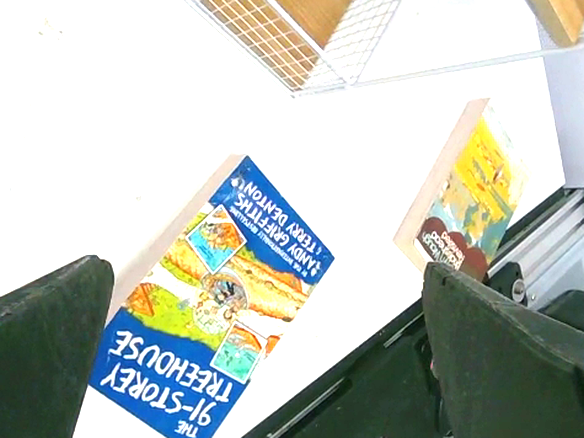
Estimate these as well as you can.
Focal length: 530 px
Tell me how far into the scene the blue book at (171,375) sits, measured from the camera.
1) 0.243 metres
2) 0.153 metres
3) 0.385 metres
3
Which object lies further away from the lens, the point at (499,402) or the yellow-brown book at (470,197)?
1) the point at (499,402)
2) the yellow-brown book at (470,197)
2
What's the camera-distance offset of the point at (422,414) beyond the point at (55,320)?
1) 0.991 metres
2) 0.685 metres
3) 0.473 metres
3
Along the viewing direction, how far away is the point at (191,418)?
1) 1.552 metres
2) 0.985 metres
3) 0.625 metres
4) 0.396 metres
4
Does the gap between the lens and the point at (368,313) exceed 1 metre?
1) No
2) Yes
1
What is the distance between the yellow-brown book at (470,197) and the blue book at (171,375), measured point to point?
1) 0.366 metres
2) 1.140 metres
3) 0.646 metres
1
